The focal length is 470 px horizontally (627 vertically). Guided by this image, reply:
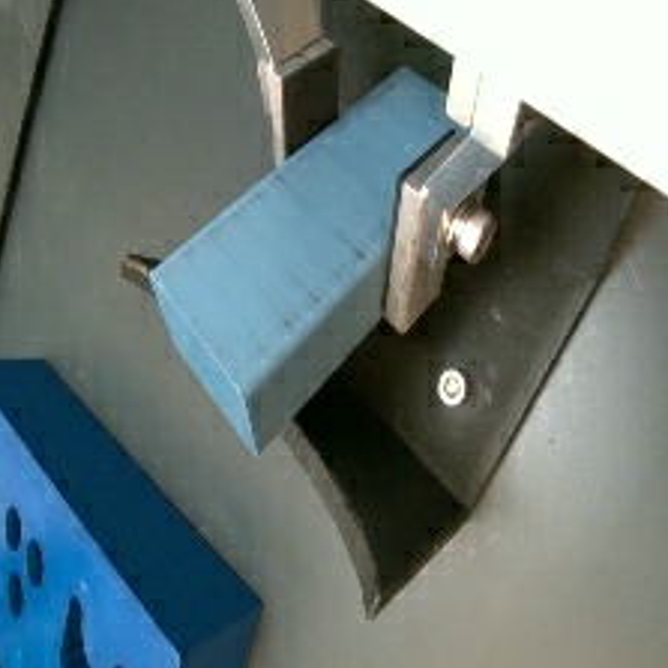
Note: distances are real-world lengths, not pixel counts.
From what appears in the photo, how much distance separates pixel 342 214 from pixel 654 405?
10.4 centimetres

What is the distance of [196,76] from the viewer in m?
0.26

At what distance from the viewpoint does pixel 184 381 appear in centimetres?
25.5

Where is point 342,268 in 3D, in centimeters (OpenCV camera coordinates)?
(0.2, -1.3, 12.7)

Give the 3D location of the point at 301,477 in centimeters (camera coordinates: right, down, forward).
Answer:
(-1.5, 4.9, 21.2)

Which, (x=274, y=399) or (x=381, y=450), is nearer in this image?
(x=274, y=399)

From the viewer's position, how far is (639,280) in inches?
5.77

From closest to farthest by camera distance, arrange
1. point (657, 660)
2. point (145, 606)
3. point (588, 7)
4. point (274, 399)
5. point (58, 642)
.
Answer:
1. point (588, 7)
2. point (274, 399)
3. point (657, 660)
4. point (145, 606)
5. point (58, 642)

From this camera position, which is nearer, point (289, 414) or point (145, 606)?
point (289, 414)

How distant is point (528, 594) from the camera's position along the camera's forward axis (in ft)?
0.53

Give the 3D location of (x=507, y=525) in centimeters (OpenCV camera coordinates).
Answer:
(6.1, 5.1, 16.5)

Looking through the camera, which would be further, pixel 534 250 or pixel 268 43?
pixel 534 250

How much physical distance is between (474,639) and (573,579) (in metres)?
0.04

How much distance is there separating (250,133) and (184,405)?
114 mm

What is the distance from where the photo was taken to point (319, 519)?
20.7cm

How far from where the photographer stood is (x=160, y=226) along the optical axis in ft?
0.88

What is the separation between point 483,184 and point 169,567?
0.615 feet

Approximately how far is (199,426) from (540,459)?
16.7 centimetres

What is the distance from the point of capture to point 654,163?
63 millimetres

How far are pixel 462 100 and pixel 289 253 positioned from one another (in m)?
0.05

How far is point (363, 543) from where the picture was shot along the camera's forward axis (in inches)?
4.70

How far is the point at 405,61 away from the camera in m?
0.16

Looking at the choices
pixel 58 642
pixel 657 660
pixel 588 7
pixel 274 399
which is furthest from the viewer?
pixel 58 642
